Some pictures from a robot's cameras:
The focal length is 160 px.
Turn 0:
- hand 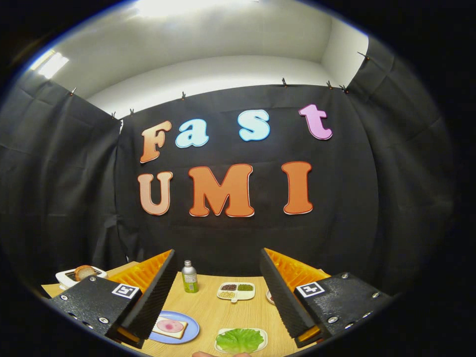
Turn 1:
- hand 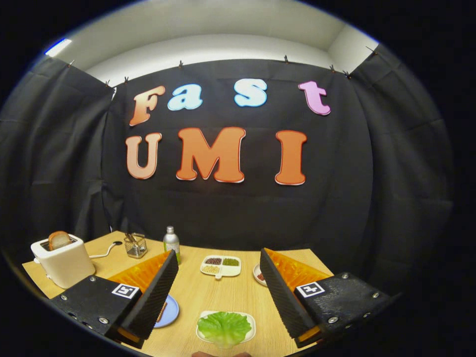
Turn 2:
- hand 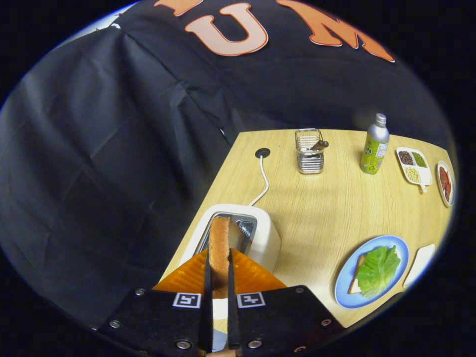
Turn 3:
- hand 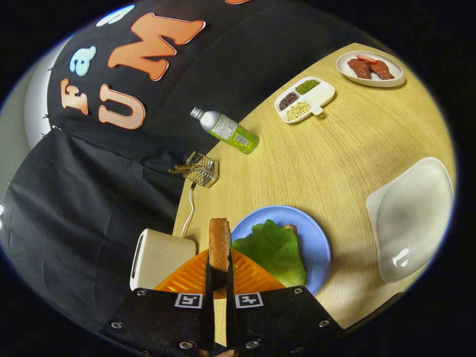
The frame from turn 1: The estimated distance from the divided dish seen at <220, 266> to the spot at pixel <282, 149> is 0.68m.
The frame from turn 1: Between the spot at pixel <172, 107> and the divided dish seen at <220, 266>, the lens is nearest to the divided dish seen at <220, 266>.
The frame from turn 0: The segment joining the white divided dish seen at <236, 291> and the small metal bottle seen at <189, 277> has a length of 0.21m.
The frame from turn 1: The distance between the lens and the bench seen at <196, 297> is 0.35m.
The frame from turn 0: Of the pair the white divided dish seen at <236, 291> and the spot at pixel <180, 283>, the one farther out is the spot at pixel <180, 283>.
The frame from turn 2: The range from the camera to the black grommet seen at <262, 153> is 0.58m.
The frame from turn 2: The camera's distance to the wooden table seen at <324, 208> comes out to 0.36m.
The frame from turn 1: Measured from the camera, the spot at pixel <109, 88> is 0.88m away.
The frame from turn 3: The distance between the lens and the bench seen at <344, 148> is 0.21m.
